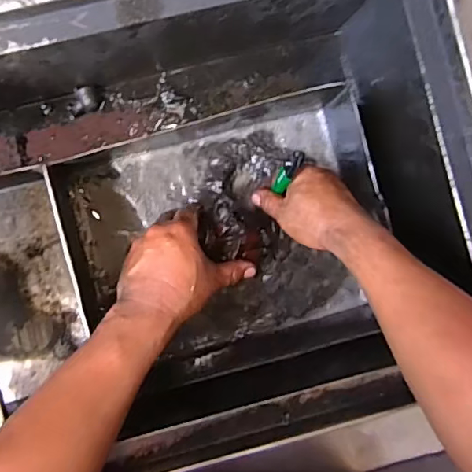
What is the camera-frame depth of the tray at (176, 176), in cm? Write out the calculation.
Opposite edges: (71, 277), (380, 189)
Real size parallel to the image plane: about 37.7 cm
Size in the image = sqrt((380 - 71)^2 + (277 - 189)^2) = 321 px
Focal length: about 530 px
Depth = focal length * real size / size in the image = 530 * 37.7 / 321 = 62.2 cm
